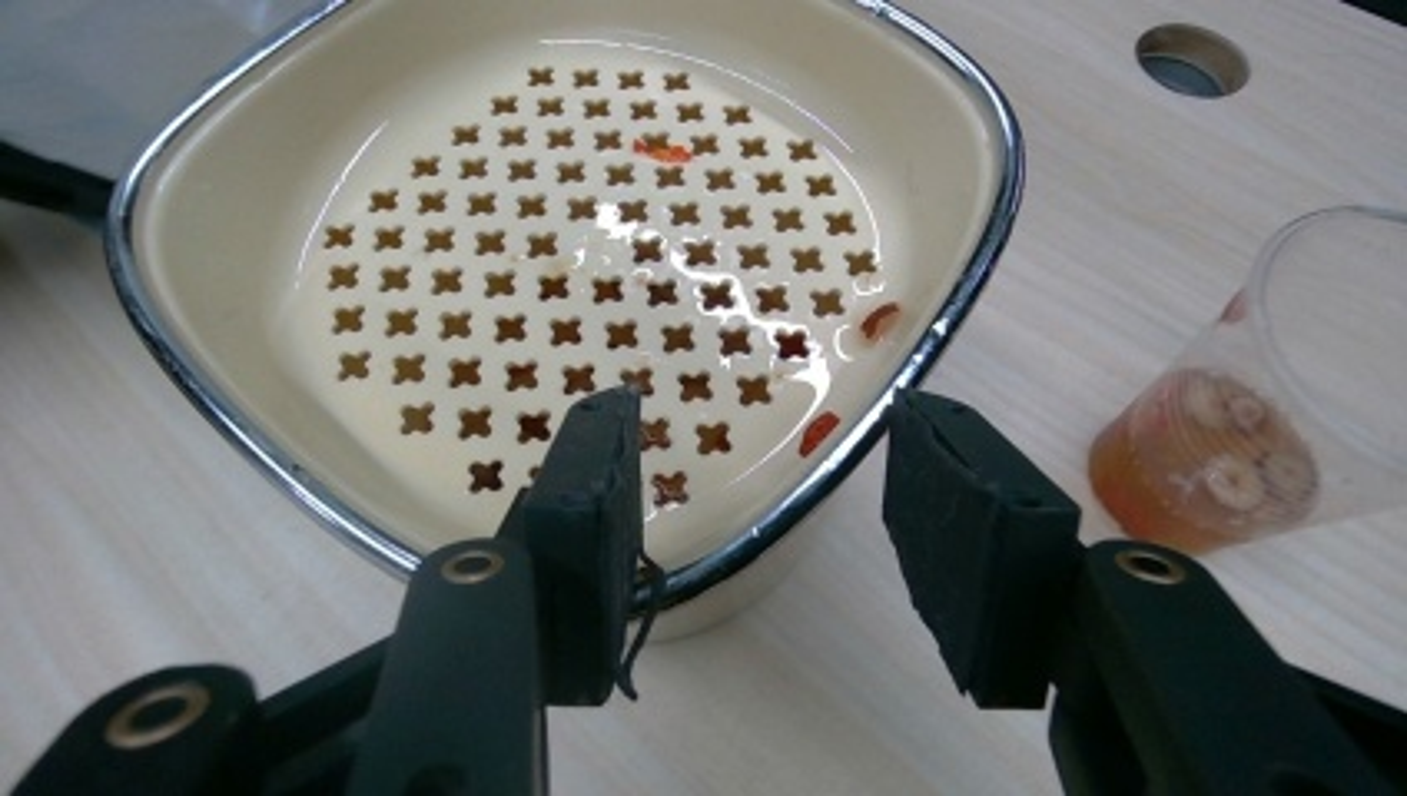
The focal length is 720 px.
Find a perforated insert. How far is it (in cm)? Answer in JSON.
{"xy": [582, 263], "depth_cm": 19.9}
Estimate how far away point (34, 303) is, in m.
0.27
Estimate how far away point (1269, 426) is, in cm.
15.9
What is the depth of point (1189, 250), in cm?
27.8
